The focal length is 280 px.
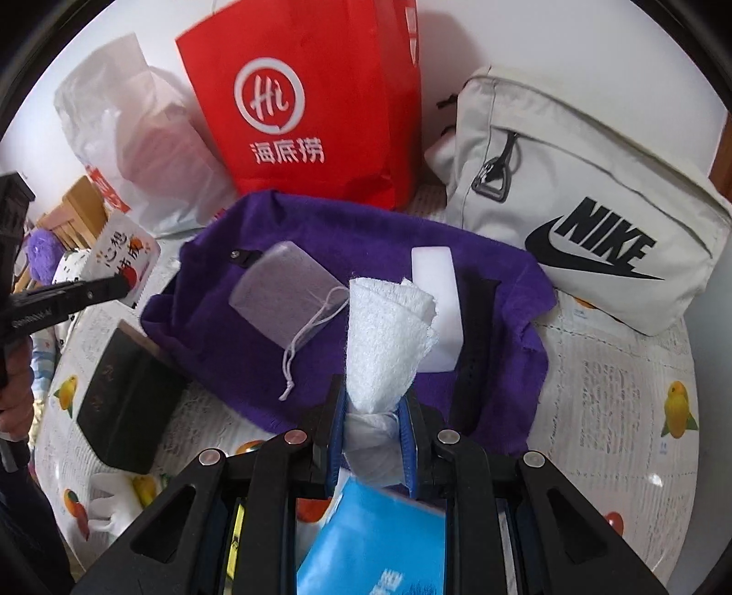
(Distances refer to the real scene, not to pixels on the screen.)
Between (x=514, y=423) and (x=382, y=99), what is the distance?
25.5 centimetres

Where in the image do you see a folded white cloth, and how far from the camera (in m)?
(384, 339), 0.098 m

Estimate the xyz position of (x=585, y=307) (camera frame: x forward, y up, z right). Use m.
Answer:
(0.222, 0.004, 0.213)

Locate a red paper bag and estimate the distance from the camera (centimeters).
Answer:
[311, 105], 19.6 centimeters

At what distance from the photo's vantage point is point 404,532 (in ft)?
0.337

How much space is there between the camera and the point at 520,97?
0.514 ft

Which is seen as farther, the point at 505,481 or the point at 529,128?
the point at 529,128

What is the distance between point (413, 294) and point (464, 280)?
153 mm

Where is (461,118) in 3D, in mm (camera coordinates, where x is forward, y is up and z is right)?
(205, 178, 82)

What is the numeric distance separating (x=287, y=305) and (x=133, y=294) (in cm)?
13.9

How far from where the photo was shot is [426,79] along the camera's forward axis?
24.4 centimetres

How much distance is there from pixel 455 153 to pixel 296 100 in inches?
6.14

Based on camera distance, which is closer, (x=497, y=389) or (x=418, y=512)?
(x=418, y=512)

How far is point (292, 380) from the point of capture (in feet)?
0.679

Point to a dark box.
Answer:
(124, 398)

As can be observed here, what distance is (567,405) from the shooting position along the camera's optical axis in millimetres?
175

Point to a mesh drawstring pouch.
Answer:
[284, 284]

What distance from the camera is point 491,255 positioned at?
228mm

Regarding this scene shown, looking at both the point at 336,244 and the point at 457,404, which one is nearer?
the point at 457,404

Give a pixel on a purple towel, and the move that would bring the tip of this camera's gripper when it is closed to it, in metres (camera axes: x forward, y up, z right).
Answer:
(320,238), offset (0.160, 0.114, -0.055)

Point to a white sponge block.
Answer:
(442, 320)

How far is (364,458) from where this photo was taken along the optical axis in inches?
3.91

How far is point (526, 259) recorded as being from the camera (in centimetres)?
21.3
